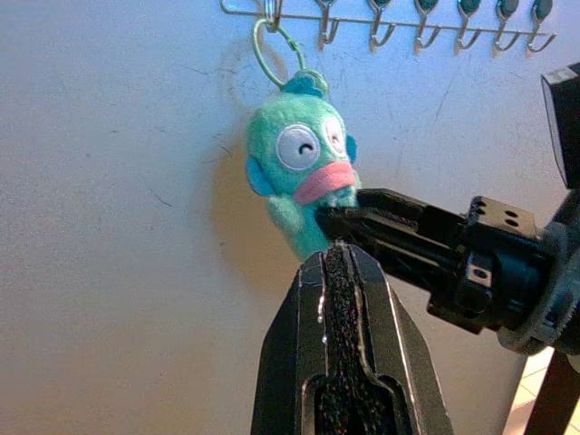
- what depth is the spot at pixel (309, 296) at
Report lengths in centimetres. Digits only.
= 8.2
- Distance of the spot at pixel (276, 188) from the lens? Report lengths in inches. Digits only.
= 7.9
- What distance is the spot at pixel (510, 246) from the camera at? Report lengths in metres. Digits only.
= 0.159
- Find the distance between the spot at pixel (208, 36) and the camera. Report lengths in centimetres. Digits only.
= 21.7
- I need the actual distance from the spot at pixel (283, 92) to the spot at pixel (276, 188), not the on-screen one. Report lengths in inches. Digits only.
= 2.3
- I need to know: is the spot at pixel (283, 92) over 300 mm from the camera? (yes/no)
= No.
